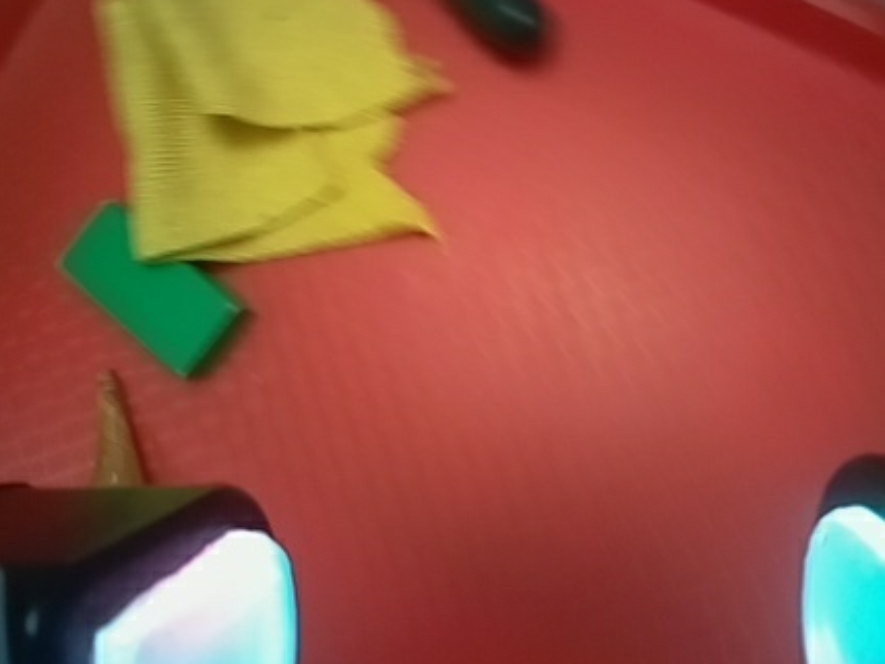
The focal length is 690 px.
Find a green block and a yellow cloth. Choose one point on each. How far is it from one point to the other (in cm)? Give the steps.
Green block: pixel (154, 288), depth ≈ 22.3 cm
Yellow cloth: pixel (251, 96), depth ≈ 23.2 cm
Difference in the image plane ≈ 7.2 cm
Depth difference = 23.2 - 22.3 = 0.9 cm
Total distance = sqrt(difference in the image plane^2 + depth difference^2) = sqrt(7.2^2 + 0.9^2) = 7.3 cm
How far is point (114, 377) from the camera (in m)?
0.23
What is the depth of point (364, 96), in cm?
23.7
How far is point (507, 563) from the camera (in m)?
0.21
